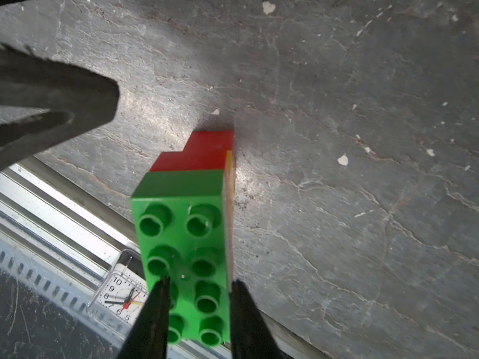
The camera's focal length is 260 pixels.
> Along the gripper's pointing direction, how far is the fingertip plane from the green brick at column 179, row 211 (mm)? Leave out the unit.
8
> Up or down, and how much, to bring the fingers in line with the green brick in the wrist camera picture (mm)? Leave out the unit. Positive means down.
-28
